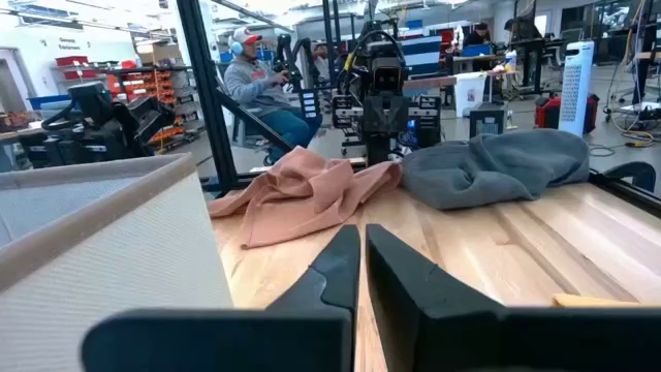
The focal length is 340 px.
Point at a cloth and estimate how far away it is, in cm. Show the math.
Pixel: (499, 168)
Edges: (403, 179), (588, 157)
Span in the image = √((588 - 403)² + (179 - 157)²) = 186 px
True span ≈ 33.6 cm
Depth = focal length × true span / span in the image = 340 × 33.6 / 186 = 61.4 cm
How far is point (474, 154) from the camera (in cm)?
61.3
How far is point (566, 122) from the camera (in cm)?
262.6
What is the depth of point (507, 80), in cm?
479.7
